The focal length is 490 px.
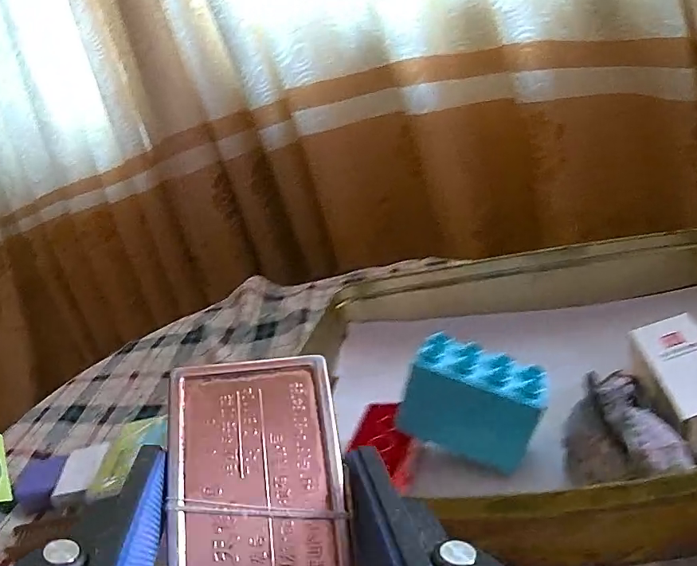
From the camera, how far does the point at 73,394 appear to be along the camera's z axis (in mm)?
397

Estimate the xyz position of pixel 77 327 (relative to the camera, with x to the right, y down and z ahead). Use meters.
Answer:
(-0.722, 0.111, 1.169)

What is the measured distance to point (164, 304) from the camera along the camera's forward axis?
0.938 metres

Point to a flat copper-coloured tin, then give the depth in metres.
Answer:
(260, 505), 0.099 metres

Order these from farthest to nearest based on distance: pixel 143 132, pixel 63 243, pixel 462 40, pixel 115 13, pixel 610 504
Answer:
pixel 63 243, pixel 143 132, pixel 115 13, pixel 462 40, pixel 610 504

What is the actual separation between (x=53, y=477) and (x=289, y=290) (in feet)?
0.932

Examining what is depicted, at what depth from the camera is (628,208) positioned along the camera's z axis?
51.0cm

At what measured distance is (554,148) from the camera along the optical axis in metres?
0.497

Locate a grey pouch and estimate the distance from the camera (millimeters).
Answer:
(620,437), 169 millimeters

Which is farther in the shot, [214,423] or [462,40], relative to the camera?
[462,40]

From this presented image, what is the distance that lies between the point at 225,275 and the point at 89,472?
21.82 inches

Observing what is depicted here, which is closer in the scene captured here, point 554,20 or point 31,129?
point 554,20

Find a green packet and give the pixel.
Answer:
(131, 449)

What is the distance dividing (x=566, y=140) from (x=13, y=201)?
49.75 inches

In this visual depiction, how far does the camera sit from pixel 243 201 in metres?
0.746

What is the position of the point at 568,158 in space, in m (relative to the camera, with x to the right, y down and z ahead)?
(0.249, -0.141, 0.498)

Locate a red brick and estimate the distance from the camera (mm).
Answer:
(379, 433), 235 mm

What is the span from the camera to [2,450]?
0.544 feet

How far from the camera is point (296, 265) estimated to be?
0.780 metres

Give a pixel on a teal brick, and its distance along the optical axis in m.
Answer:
(473,413), 0.206 m

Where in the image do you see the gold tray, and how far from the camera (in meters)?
[648, 505], 0.136 meters

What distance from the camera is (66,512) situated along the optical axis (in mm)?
248

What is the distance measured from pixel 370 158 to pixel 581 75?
0.295m
